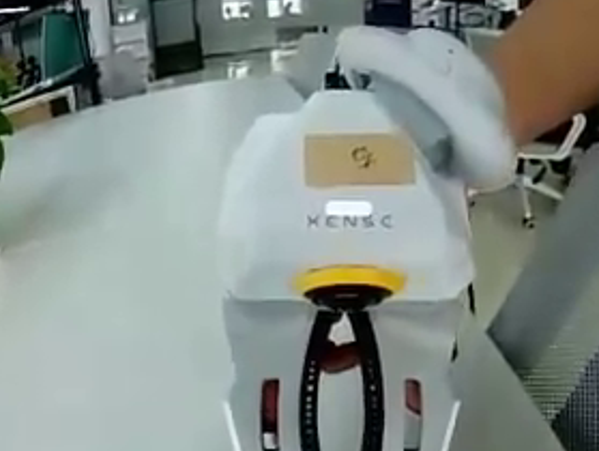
Q: Quick one: the spot at pixel (351, 48) or the spot at pixel (585, 248), which is farther out from the camera?
[A] the spot at pixel (585, 248)
[B] the spot at pixel (351, 48)
A: A
Q: Estimate the camera's range to the spot at pixel (59, 411).
[A] 12.6 centimeters
[B] 119.1 centimeters
[C] 26.7 centimeters
[D] 56.4 centimeters
A: C
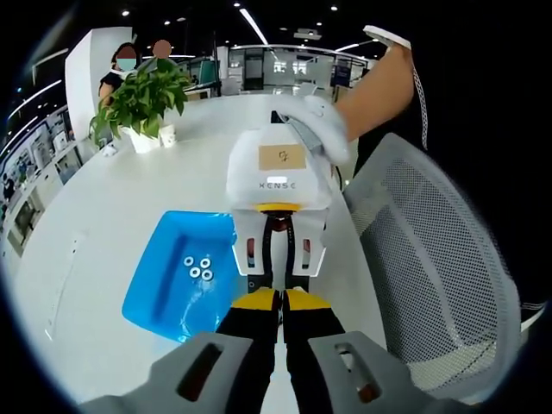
Q: Quick one: the spot at pixel (348, 185) or the blue container at (159, 294), which is farther out from the camera?
[A] the blue container at (159, 294)
[B] the spot at pixel (348, 185)
A: B
Q: Estimate the camera's range to the spot at pixel (251, 240).
[A] 15.6 centimeters
[B] 33.8 centimeters
A: A
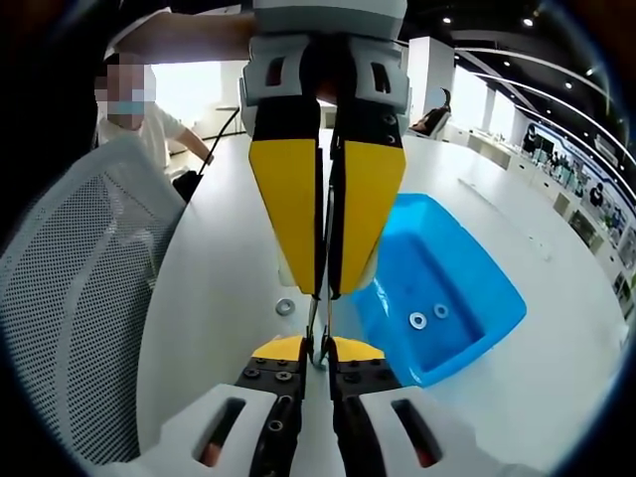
Q: Quick one: the worktop at (220, 298) or the spot at pixel (222, 193), which is farther out from the camera?
[A] the spot at pixel (222, 193)
[B] the worktop at (220, 298)
A: A
Q: Estimate the camera's range to the blue container at (491, 287).
[A] 1.6 centimeters
[B] 13.1 centimeters
[C] 6.5 centimeters
[D] 3.2 centimeters
A: B
